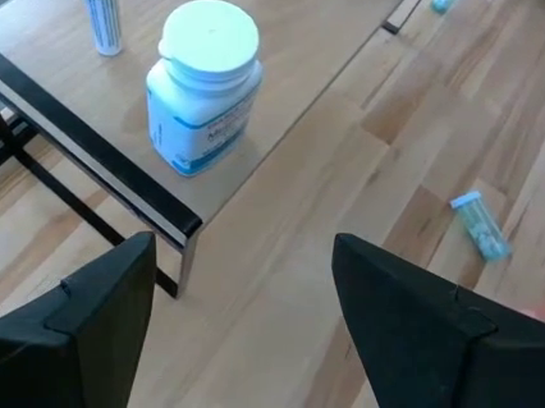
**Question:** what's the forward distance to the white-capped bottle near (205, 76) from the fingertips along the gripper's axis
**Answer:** 6.9 cm

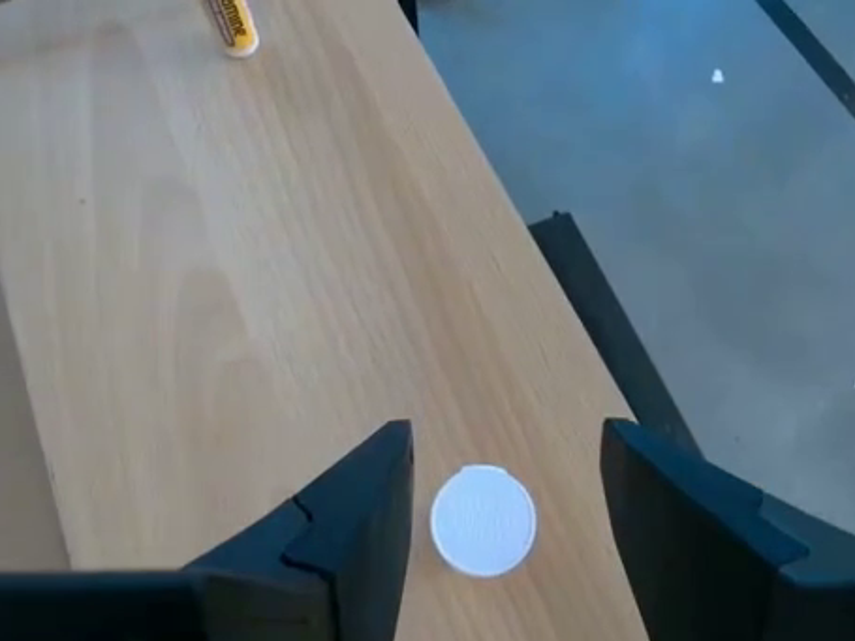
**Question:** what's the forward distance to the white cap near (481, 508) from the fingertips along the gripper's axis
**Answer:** 3.0 cm

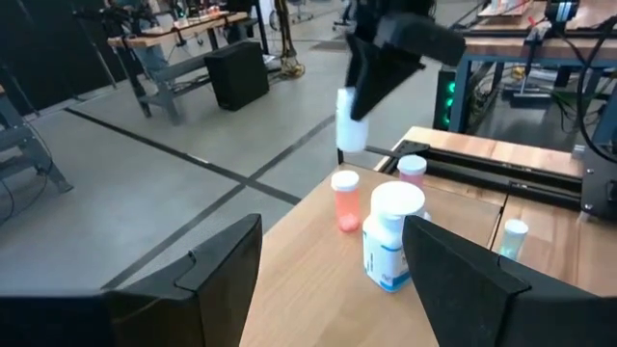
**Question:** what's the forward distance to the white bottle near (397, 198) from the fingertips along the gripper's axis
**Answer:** 11.9 cm

